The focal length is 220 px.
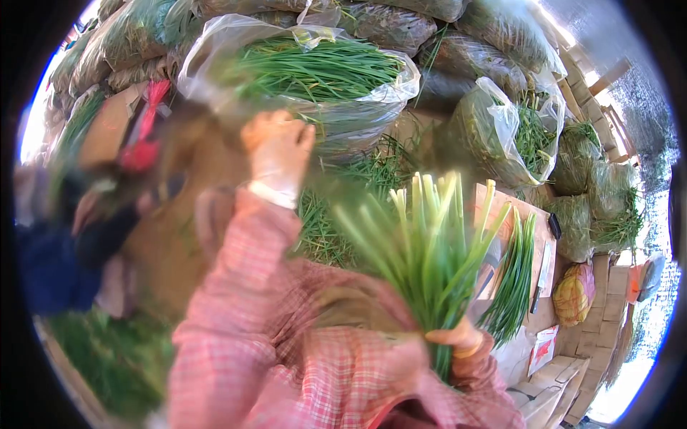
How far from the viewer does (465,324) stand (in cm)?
28.4

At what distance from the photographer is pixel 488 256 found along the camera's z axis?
0.54m

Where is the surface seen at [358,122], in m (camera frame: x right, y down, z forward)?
(0.022, -0.271, 0.605)

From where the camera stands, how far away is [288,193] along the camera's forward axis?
0.24m

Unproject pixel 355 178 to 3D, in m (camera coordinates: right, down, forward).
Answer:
(0.014, -0.131, 0.777)

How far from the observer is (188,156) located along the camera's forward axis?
70.6 centimetres

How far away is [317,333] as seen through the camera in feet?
0.91

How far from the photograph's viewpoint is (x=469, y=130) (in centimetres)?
65.5

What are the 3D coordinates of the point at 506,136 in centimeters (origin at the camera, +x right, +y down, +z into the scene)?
(43.4, -22.0, 47.5)

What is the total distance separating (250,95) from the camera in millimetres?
438

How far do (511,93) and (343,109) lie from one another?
3.054ft

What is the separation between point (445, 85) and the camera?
0.80 metres

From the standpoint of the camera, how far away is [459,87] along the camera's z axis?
78.9cm
